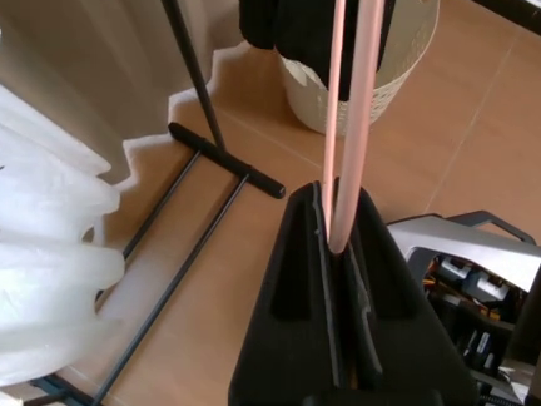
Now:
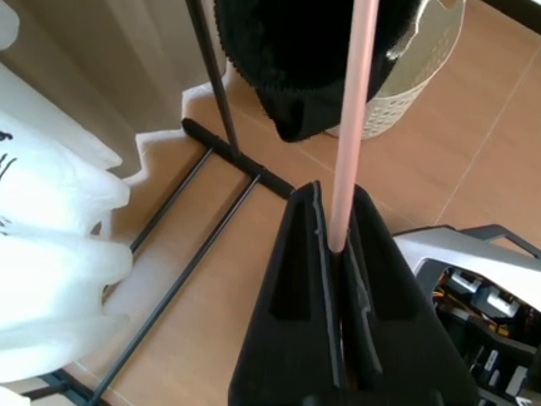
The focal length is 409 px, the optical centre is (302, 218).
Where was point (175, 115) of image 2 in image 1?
[162, 121]
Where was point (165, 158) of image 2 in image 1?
[154, 162]
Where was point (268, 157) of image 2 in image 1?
[255, 156]
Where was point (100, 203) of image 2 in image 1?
[91, 209]
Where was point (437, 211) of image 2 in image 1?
[425, 201]
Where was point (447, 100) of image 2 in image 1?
[429, 93]
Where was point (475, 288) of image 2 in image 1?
[465, 274]
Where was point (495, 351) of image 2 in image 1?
[486, 333]
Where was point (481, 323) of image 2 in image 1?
[472, 308]
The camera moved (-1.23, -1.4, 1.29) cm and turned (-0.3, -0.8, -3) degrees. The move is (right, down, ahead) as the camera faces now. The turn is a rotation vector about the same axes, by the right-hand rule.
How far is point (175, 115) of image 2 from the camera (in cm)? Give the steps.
Match in image 1: (162, 121)
Lens distortion: small
Without the rotation = (162, 121) rotated by (0.3, 0.8, 3) degrees = (173, 112)
Disparity in y = 112 - 115 = -3 px, too small to triangulate
Depth ≈ 115.5 cm
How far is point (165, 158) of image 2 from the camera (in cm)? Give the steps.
Match in image 1: (154, 162)
Lens distortion: small
Without the rotation = (154, 162) rotated by (0.3, 0.8, 3) degrees = (163, 153)
Disparity in y = 153 - 158 = -5 px, too small to triangulate
Depth ≈ 119.8 cm
